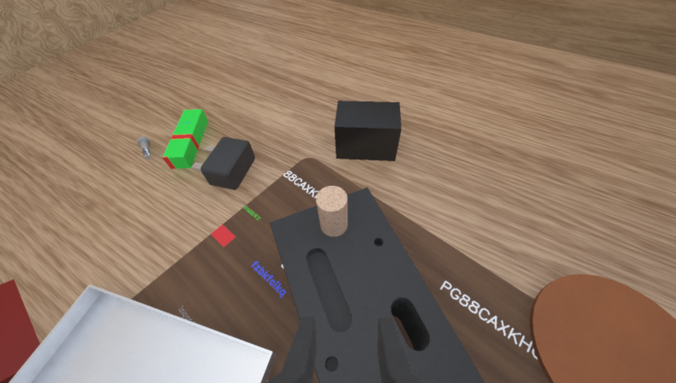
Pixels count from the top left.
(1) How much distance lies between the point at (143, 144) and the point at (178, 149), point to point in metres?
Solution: ~0.049 m
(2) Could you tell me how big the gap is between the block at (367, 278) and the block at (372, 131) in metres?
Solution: ~0.065 m
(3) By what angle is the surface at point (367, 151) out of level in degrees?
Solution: ~90 deg
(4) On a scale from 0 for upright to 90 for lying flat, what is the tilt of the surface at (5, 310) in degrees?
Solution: ~68 deg
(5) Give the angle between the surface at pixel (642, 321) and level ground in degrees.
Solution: ~0 deg
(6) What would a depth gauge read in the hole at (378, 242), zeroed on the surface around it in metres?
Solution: ~0.009 m
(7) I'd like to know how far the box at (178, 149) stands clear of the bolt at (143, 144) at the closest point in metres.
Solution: ~0.021 m
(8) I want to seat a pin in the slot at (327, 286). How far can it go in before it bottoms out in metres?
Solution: ~0.006 m
